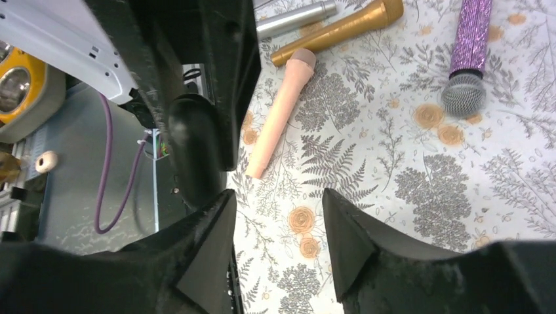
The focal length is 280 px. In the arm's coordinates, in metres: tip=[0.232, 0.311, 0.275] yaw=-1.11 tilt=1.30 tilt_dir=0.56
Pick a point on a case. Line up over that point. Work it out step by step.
Case: at (193, 146)
Where the gripper would land: (349, 247)
Gap right in the picture ≈ -0.036 m
Gap up in the picture ≈ 0.022 m
Picture right, in the arm's axes = (cos(yaw), sin(yaw)) = (cos(-1.11), sin(-1.11)) = (0.445, -0.896)
Picture up, in the arm's axes = (-sin(yaw), cos(yaw)) = (0.896, 0.445)
Move = gap right · picture right + gap up · picture up = -0.036 · (0.445, -0.896) + 0.022 · (0.896, 0.445) = (0.004, 0.042) m
Target = tip + move = (0.232, 0.311) + (0.004, 0.042) = (0.236, 0.353) m
Length of the move = √(0.004² + 0.042²) = 0.042 m
Already lined up (within 0.02 m)? 0.042 ≥ 0.02, so no
